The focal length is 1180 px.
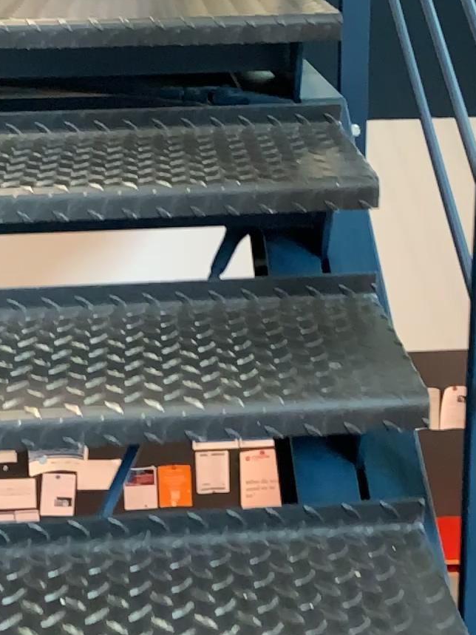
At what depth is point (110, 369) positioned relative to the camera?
1.38 m

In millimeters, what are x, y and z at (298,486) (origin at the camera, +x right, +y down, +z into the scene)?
(70, 193, 1374)

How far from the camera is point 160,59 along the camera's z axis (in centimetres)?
174

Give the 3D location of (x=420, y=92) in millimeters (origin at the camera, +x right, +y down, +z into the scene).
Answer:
(243, -299, 1552)

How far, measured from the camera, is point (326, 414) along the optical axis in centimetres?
130

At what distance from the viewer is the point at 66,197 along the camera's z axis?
1.53m

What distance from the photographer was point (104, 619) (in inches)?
47.7

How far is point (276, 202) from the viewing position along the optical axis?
152 centimetres

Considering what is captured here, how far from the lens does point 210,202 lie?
1.51m

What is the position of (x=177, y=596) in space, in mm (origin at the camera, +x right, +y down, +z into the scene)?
(-63, 289, 1250)

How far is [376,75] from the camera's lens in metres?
1.69

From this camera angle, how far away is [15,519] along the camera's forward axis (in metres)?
1.35
